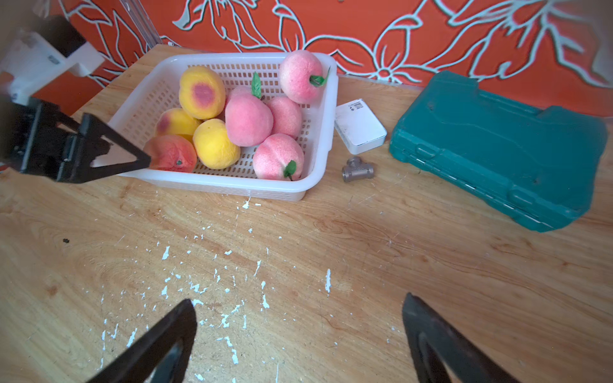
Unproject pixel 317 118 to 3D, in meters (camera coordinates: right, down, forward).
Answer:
(0.033, -0.122, 0.408)

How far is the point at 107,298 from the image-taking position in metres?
0.313

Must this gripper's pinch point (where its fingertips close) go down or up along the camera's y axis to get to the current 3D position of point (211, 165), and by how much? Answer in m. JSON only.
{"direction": "up", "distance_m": 0.085}

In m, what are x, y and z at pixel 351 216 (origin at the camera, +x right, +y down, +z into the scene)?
(0.081, 0.043, 0.336)

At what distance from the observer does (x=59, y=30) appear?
0.742ft

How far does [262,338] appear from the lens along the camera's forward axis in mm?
269

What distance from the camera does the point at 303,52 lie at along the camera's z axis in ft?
1.122

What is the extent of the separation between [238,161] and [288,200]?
0.128 m

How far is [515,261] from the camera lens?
0.926ft

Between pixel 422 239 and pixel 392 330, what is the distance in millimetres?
122

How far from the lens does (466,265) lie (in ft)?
0.938

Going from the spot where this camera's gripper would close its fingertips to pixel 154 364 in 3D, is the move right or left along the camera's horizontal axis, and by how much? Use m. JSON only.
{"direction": "left", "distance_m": 0.050}

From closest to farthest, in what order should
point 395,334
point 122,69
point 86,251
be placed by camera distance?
point 395,334 → point 86,251 → point 122,69

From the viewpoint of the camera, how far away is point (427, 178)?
35.5 cm

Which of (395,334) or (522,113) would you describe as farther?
(522,113)

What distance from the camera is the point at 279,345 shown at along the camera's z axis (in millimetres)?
263

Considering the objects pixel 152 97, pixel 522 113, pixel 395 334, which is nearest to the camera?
pixel 395 334

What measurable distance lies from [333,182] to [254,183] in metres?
0.156

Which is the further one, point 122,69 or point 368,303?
point 122,69

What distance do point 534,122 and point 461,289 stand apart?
0.262 meters

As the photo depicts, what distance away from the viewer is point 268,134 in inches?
13.80

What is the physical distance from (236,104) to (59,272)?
377 millimetres

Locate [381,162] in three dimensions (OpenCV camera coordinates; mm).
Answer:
(145, -41, 380)

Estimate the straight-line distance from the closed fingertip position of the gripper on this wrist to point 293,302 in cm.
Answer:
21.2

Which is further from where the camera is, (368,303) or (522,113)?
(522,113)

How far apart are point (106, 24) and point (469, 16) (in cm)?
88.4

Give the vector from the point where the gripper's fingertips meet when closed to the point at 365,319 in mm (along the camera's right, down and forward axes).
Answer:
(81, 103, 172)
